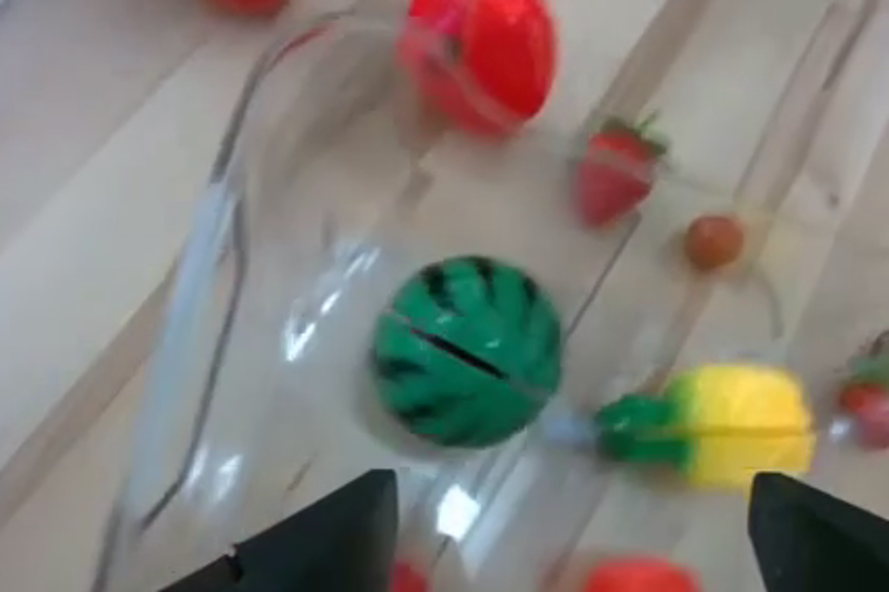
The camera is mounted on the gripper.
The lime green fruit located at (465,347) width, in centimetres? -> 5.8 centimetres
